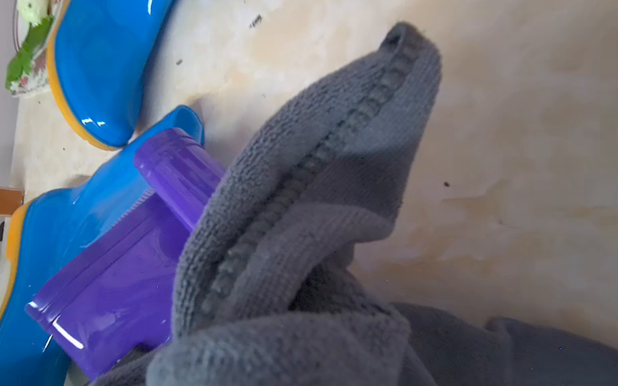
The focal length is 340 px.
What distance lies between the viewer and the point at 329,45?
236 millimetres

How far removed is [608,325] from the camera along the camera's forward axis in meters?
0.16

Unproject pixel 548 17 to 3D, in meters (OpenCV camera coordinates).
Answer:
(0.106, -0.074, 0.182)

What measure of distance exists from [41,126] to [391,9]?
1.759ft

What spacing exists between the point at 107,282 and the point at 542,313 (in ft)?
0.72

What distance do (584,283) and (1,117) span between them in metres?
0.81

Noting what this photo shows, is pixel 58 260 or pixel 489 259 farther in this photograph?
pixel 58 260

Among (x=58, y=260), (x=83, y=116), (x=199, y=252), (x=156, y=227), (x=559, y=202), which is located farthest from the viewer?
(x=58, y=260)

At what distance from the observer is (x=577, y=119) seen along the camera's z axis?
172 mm

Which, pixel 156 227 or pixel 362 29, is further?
pixel 362 29

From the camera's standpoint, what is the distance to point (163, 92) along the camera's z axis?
323 millimetres

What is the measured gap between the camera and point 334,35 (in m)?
0.24

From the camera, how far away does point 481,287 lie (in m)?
0.18

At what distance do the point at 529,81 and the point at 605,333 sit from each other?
0.10 meters

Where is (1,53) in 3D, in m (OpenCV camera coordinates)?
(-0.581, -0.248, 0.559)

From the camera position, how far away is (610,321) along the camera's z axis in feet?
0.51

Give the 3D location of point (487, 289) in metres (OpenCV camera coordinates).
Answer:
(0.081, 0.043, 0.177)

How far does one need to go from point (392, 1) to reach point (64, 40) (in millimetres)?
275

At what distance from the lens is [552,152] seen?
6.84 inches

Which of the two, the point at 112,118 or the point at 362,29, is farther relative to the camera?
the point at 112,118

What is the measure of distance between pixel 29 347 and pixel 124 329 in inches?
8.84

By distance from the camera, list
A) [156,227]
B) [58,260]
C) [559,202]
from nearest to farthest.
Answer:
[559,202] → [156,227] → [58,260]

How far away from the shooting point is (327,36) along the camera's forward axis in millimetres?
238
